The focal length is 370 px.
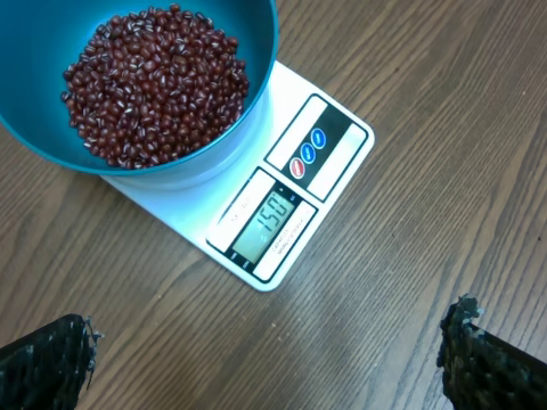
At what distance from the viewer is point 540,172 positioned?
303 mm

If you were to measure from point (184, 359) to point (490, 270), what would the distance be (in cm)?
24.3

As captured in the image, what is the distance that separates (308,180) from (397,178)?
0.076 metres

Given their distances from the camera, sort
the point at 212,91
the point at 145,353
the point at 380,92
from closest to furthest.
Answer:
the point at 212,91
the point at 145,353
the point at 380,92

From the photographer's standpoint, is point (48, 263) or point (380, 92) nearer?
point (48, 263)

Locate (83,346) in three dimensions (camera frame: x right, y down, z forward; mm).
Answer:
(-49, 37, 94)

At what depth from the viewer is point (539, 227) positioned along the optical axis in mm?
295

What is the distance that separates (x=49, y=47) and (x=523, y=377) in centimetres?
29.5

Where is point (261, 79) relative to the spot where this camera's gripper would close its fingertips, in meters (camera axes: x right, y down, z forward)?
(-0.006, -0.111, 0.131)

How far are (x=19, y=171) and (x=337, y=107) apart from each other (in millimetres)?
256

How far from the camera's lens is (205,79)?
24.6 cm

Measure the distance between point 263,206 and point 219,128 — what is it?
6.5cm

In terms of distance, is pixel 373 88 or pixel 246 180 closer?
pixel 246 180

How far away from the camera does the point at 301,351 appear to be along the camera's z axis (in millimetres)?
271

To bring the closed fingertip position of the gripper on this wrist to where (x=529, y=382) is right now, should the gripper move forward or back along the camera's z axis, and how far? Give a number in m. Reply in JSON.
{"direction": "back", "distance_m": 0.028}

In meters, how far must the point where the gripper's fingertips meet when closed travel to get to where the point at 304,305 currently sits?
0.189

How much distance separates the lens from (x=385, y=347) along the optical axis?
0.274 meters

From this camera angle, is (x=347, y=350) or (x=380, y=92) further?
(x=380, y=92)

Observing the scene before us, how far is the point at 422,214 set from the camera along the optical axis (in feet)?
0.963

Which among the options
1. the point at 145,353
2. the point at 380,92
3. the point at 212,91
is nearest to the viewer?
the point at 212,91

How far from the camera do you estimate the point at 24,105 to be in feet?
0.703

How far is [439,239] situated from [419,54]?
161 mm

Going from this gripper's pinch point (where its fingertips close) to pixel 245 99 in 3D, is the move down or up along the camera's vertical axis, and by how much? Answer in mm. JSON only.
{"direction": "up", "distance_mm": 106}

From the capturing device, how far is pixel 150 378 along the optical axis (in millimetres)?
264

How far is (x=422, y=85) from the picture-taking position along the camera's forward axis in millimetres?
314

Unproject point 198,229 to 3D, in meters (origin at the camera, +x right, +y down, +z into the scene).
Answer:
(-0.053, 0.017, 0.263)

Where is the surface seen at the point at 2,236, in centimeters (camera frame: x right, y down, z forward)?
(-20.8, 2.4, 28.0)
